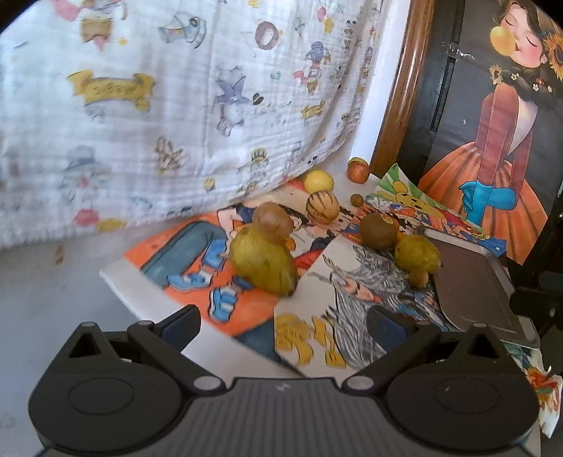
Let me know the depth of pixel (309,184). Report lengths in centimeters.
Depth: 48.7 centimeters.
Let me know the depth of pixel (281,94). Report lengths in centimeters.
Depth: 28.8 centimeters.
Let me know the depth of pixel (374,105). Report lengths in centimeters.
Depth: 67.6 centimeters.
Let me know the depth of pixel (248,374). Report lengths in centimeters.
Depth: 16.7 centimeters.
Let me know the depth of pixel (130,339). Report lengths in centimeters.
Depth: 7.8 centimeters.
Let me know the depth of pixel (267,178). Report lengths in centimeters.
Depth: 36.2 centimeters.
